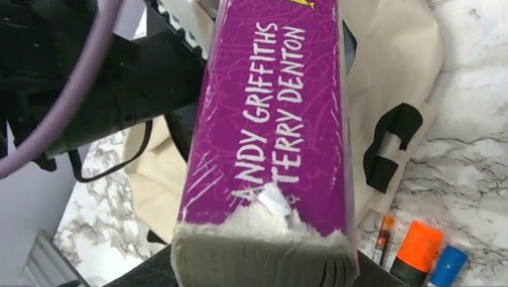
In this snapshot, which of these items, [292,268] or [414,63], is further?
[414,63]

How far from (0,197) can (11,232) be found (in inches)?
2.78

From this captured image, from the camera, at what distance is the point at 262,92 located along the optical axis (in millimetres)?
78

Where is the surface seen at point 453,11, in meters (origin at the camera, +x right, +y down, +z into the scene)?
(0.178, -0.117, 0.377)

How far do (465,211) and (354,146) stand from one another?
0.103m

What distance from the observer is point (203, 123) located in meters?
0.075

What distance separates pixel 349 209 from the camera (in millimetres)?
68

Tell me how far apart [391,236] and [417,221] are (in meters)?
0.026

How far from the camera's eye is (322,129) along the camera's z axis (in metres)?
0.074

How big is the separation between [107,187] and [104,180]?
0.015m

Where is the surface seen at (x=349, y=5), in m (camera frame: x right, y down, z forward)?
(0.078, -0.111, 0.349)

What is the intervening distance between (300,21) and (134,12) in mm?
787

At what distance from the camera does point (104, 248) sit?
659 millimetres

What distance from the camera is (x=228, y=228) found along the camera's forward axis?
0.203 feet

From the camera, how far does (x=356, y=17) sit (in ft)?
1.142

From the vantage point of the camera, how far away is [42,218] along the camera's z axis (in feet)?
2.683

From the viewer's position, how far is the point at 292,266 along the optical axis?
0.063 m

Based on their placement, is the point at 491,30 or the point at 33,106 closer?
the point at 33,106

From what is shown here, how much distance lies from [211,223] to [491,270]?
30.8 cm

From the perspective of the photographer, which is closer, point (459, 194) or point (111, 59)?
point (111, 59)

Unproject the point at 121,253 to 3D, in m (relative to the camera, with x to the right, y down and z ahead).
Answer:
(-0.186, 0.155, 0.625)

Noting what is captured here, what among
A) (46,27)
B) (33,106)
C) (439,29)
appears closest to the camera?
(46,27)

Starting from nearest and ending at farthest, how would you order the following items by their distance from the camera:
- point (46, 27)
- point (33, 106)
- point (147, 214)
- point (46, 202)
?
point (46, 27)
point (33, 106)
point (147, 214)
point (46, 202)
